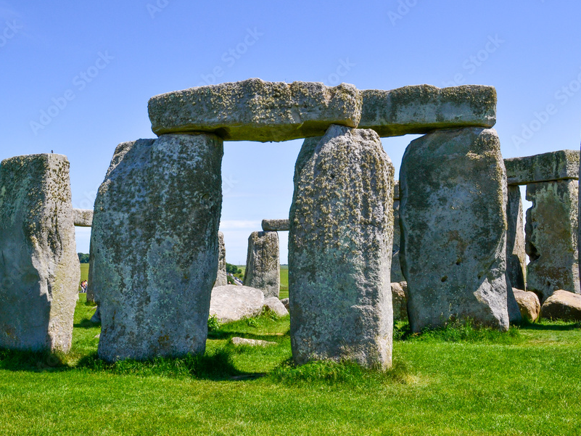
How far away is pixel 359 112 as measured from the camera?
779 cm

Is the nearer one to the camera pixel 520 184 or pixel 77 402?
pixel 77 402

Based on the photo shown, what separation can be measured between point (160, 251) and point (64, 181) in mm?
1913

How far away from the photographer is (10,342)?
845 centimetres

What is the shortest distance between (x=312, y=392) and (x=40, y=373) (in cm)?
323

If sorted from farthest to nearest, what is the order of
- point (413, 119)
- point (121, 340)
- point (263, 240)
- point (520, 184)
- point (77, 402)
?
point (263, 240), point (520, 184), point (413, 119), point (121, 340), point (77, 402)

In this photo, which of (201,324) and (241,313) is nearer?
(201,324)

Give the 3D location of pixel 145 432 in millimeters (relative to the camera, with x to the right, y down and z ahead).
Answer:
(-1173, 1736, 5393)

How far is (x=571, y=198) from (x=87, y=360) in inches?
489

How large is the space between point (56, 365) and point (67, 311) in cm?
78

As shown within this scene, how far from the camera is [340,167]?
7.24 meters

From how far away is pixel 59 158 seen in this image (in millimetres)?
8583

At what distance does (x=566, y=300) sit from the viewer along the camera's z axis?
1355 centimetres

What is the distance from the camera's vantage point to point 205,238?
7.92m

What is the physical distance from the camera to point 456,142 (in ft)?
36.7

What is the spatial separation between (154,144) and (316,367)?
10.6ft

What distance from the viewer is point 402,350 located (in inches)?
353

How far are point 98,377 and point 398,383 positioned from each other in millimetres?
3208

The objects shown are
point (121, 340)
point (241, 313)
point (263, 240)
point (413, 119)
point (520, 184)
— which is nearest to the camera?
point (121, 340)

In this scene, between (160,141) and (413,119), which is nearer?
(160,141)

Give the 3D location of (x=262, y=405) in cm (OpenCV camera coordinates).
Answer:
(-26, 171, 612)

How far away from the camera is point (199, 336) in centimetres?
793

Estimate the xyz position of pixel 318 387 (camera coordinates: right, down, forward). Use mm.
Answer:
(281, 1686, 6728)
